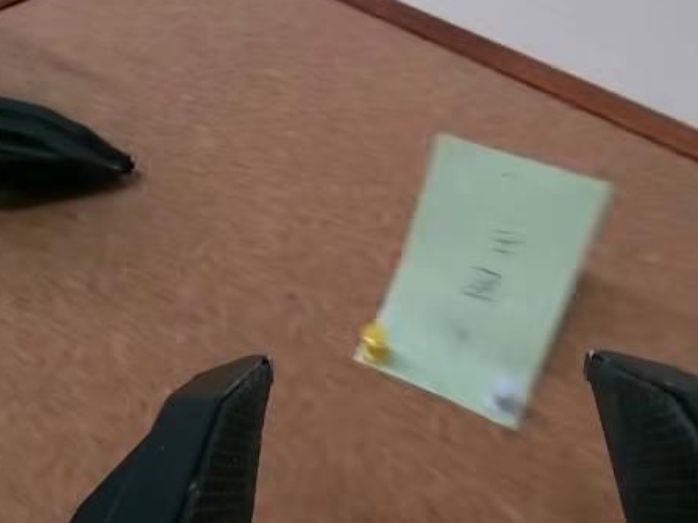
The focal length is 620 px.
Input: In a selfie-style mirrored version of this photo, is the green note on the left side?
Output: yes
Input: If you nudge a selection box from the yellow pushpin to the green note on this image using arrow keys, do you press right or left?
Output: right
